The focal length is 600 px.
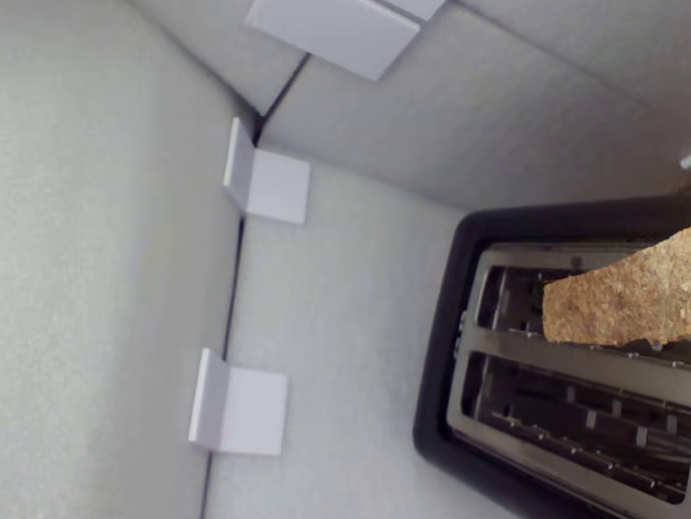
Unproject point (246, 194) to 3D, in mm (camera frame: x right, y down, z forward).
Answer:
(-104, -68, 645)

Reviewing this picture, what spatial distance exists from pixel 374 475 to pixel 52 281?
1.104 feet

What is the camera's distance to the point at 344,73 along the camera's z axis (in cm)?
56.8

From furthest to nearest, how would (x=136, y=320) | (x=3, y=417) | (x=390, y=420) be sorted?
(x=390, y=420) > (x=136, y=320) > (x=3, y=417)

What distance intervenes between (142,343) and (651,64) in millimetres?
469

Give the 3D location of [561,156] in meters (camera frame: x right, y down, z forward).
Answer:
(0.234, -0.112, 0.652)

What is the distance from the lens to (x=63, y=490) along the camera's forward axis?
0.345 meters

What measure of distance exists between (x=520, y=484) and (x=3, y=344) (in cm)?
33.6

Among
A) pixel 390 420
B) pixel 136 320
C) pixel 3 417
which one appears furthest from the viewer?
pixel 390 420

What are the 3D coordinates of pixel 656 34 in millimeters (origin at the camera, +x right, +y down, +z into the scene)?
(249, -181, 484)

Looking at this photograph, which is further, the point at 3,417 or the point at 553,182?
the point at 553,182

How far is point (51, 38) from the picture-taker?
0.418 m

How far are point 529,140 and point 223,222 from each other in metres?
0.325

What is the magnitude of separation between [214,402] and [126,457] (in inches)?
4.68

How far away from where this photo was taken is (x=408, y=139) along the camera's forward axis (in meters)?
0.653

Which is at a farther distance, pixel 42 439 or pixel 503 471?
pixel 503 471

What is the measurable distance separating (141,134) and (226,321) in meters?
0.185

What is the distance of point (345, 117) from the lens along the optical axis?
0.630 m

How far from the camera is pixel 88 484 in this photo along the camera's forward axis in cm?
36.3

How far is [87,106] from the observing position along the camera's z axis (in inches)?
17.04

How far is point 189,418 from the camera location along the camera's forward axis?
0.479m

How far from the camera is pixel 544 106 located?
1.902 ft
